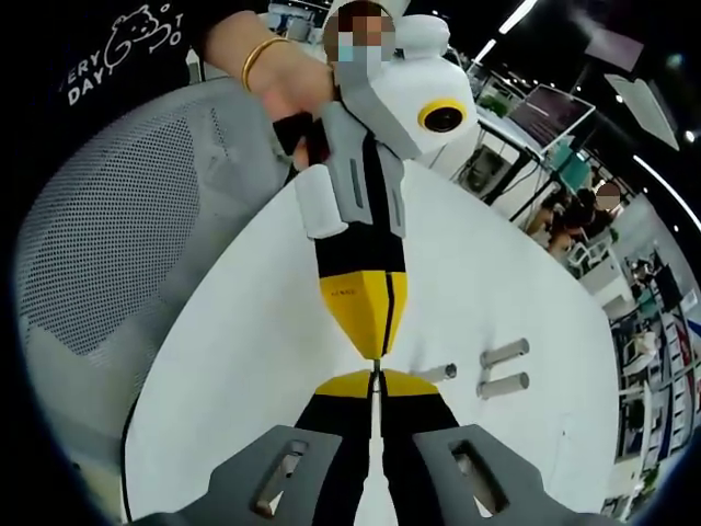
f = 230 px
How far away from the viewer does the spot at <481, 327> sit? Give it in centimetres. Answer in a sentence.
The distance from the camera to the spot at <481, 327> is 27.8 centimetres.

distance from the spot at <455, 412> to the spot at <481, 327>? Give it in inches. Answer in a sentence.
The vector from the spot at <455, 412> to the spot at <481, 327> has a length of 4.8 inches.

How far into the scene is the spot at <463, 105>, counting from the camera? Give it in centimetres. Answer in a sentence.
The range from the camera to the spot at <463, 105> is 9.4 centimetres.

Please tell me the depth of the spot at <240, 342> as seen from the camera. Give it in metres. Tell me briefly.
The spot at <240, 342> is at a depth of 0.175 metres.

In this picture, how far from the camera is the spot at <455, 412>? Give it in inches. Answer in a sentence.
From the viewpoint of this photo, the spot at <455, 412> is 7.9 inches away.

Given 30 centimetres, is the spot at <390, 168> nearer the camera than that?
Yes

